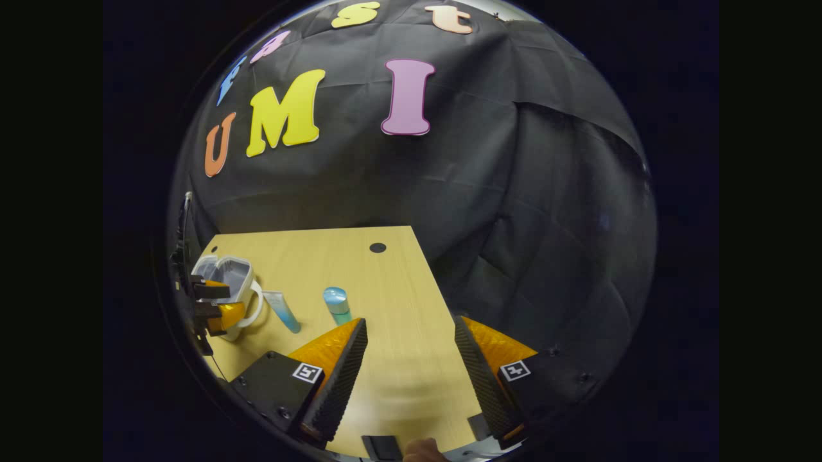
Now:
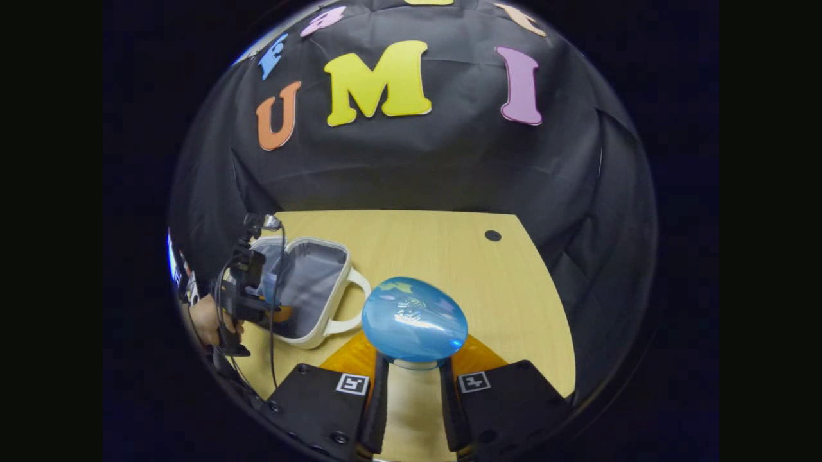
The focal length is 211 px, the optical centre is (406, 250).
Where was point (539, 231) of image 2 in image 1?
[437, 239]
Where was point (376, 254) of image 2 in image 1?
[276, 268]
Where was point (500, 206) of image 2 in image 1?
[394, 219]
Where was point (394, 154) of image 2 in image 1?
[291, 179]
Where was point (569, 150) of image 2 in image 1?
[466, 155]
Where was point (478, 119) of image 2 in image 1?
[358, 139]
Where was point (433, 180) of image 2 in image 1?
[326, 199]
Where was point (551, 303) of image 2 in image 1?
[431, 307]
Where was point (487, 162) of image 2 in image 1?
[374, 178]
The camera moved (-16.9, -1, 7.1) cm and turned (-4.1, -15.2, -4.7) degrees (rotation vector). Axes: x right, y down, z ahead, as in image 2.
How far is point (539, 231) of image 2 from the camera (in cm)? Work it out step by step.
In image 1: (437, 239)
Lens distortion: too large to triangulate
Depth by eye ≈ 80.6 cm
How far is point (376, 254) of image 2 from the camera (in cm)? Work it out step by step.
In image 1: (276, 268)
Lens distortion: too large to triangulate
Depth by eye ≈ 57.5 cm
